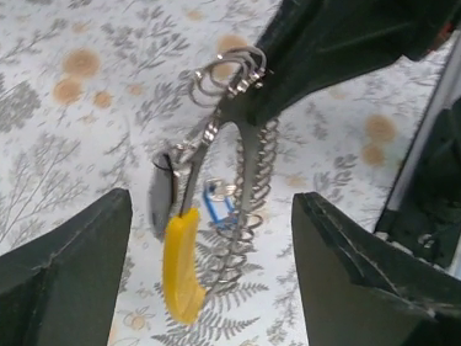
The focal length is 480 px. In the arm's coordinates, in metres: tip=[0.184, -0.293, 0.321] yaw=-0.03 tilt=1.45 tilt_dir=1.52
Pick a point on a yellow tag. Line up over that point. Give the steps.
Yellow tag: pixel (183, 293)
Spot straight below the gripper: (199, 223)
Error right in the picture: about 0.000 m
Error up in the picture: about -0.014 m
Picture right, in the arm's axes = (cos(yaw), sin(yaw)) = (cos(-0.03), sin(-0.03)) = (1.000, -0.030)
Picture up, in the arm's axes = (-sin(yaw), cos(yaw)) = (0.030, 1.000)
Move = error right * picture right + error up * picture up = 0.000 * (1.000, -0.030) + (-0.014) * (0.030, 1.000) = (0.000, -0.014) m
Goal = tip + move = (0.184, -0.293) + (0.000, -0.014) = (0.184, -0.307) m
Length of the move = sqrt(0.000^2 + (-0.014)^2) = 0.014 m
Lined up already (within 0.02 m)? 0.014 < 0.02, so yes
